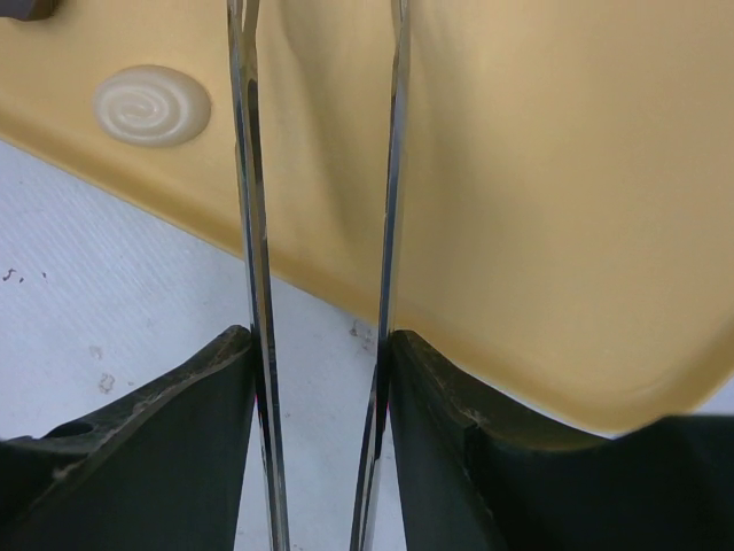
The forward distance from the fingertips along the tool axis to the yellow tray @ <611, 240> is thirty-nine millimetres.
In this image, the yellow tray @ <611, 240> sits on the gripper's right.
